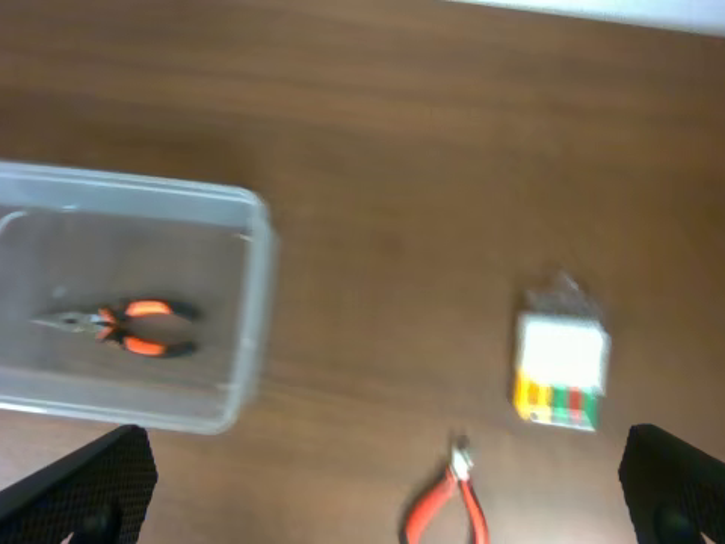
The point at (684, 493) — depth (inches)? around 2.9 in
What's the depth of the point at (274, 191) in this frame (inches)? around 19.2 in
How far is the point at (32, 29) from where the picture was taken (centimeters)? around 52.9 cm
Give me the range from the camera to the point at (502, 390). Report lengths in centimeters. around 44.9 cm
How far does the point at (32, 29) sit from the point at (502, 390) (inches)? around 24.0 in
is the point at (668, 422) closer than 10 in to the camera no
